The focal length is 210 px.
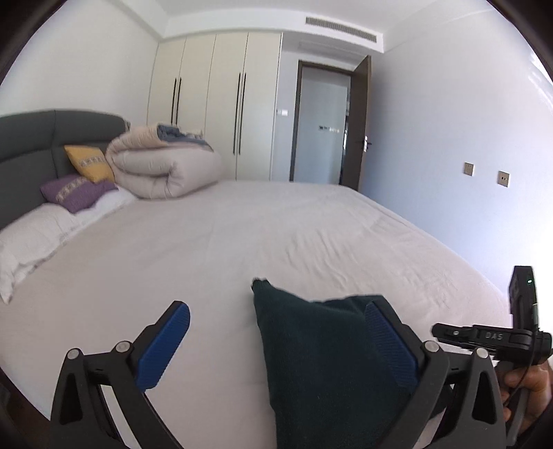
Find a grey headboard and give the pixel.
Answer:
(28, 145)

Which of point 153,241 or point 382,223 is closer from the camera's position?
point 153,241

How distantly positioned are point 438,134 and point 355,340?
6.214 feet

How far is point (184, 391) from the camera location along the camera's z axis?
0.761 feet

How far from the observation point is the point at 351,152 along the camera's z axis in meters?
2.444

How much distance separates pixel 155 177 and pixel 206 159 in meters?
0.428

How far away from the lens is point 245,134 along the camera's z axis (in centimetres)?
270.7

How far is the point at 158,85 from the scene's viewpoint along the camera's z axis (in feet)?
7.503

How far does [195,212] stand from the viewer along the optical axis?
976mm

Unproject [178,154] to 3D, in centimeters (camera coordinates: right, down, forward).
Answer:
(-65.6, -59.0, 129.2)

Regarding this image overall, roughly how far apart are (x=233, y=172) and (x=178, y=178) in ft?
5.627

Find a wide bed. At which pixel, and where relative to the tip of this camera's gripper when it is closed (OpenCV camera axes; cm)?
(276,220), offset (1.4, -11.5, 77.3)

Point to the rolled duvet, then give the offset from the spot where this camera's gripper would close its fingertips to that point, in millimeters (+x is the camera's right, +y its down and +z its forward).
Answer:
[163, 169], offset (-765, -524, 1152)

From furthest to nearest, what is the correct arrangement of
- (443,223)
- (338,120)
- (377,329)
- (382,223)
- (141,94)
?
(338,120) → (141,94) → (443,223) → (382,223) → (377,329)

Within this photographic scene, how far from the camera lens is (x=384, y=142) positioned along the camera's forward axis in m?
1.970

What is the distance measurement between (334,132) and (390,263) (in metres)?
3.527

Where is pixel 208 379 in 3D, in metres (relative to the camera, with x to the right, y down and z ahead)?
(-0.098, 0.211, 0.260)

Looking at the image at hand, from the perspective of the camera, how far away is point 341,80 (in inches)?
110.60

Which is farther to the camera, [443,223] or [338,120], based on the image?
[338,120]

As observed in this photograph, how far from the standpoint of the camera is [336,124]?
10.953 ft

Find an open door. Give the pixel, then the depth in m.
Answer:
(363, 121), 2.056 m
